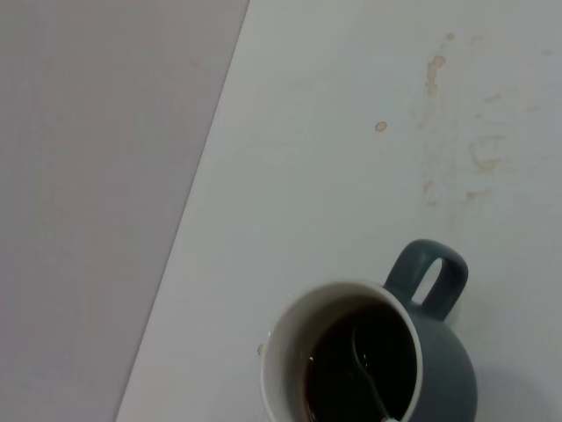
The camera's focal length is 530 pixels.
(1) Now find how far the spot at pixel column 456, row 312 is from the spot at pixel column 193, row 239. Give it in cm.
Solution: 22.1
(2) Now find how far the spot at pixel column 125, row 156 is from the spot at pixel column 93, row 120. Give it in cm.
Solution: 3.7
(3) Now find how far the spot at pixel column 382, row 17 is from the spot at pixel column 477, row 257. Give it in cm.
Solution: 22.0
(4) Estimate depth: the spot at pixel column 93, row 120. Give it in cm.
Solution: 38.2
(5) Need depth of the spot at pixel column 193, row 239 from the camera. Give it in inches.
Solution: 17.4
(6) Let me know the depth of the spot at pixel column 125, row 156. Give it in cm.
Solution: 40.8
